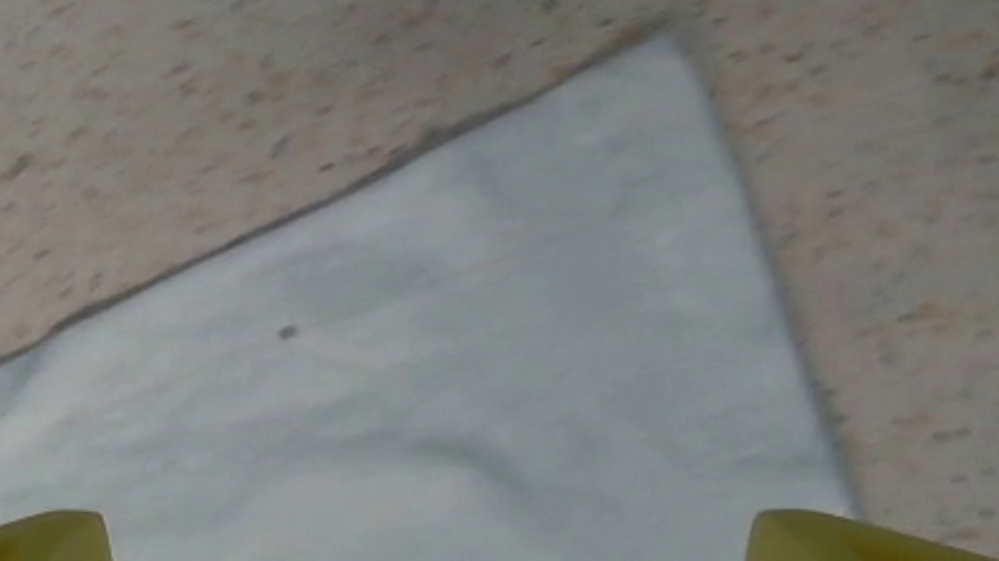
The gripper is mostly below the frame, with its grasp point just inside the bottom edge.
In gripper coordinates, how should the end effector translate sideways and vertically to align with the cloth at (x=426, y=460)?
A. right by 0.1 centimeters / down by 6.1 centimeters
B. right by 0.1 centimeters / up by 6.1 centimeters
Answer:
A
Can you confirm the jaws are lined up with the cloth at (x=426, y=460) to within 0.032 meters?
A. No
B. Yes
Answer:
A
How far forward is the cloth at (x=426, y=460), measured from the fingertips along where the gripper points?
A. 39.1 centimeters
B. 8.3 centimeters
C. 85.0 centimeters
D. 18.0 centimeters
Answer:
B
